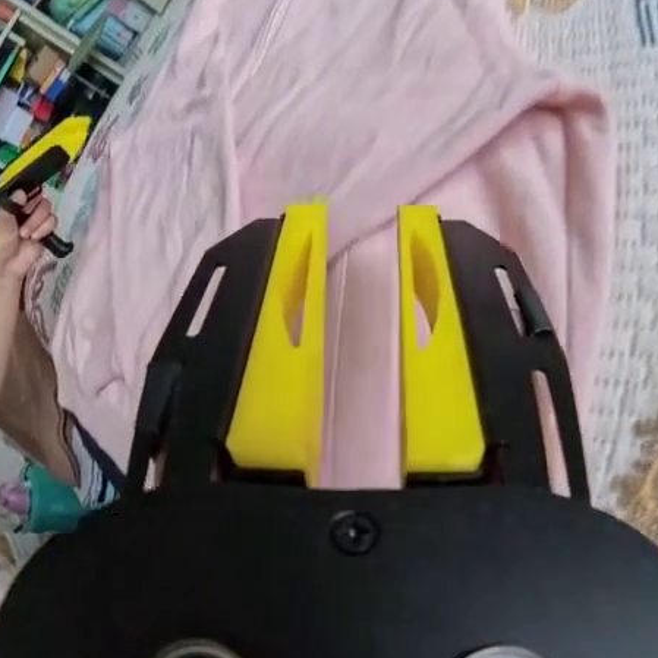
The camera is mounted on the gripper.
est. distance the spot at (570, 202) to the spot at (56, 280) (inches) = 37
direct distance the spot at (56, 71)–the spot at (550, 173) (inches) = 121
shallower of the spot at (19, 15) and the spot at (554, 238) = spot at (554, 238)
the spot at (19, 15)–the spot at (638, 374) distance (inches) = 126
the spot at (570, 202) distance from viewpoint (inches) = 8
